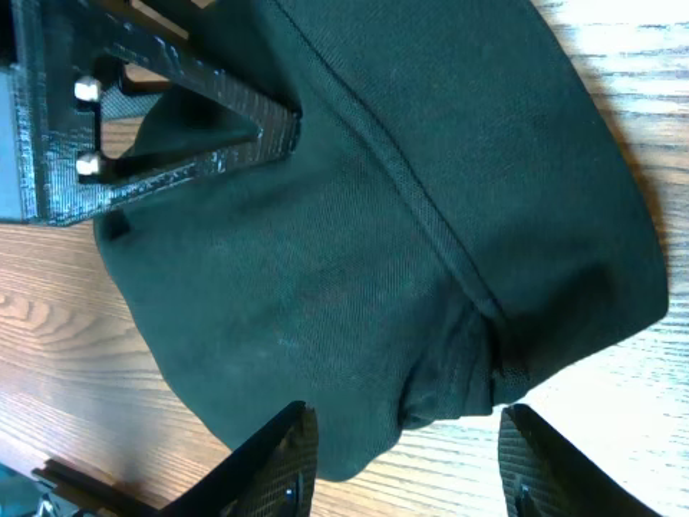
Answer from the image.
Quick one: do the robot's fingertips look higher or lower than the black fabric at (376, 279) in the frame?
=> In the frame, the robot's fingertips appear lower than the black fabric at (376, 279).
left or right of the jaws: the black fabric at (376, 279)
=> Left for the black fabric at (376, 279).
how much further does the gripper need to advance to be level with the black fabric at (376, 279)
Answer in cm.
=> Close to 9.9 centimetres.
